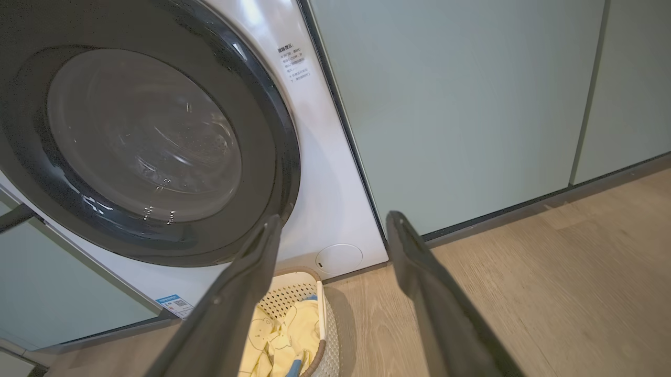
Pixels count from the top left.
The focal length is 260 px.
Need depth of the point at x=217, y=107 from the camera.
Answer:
366mm.
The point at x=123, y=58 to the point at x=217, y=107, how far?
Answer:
127mm.
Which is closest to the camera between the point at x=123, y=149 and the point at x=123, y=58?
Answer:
The point at x=123, y=58.
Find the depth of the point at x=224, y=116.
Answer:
372mm.
